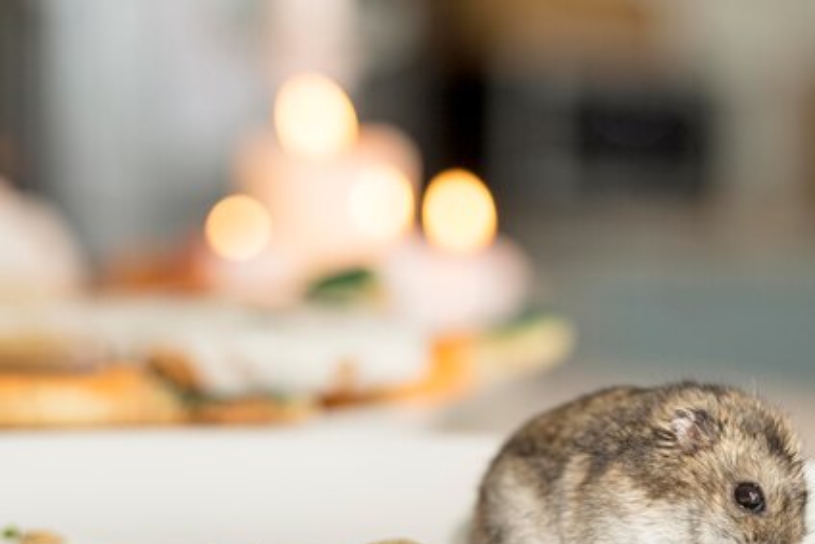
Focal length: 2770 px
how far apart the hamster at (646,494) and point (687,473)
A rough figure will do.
Around 1 centimeter, point to point.
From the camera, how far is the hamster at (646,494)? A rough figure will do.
57 centimeters from the camera.
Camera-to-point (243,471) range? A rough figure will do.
I'd estimate 65 centimeters.
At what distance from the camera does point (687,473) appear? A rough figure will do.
Its depth is about 57 centimeters.
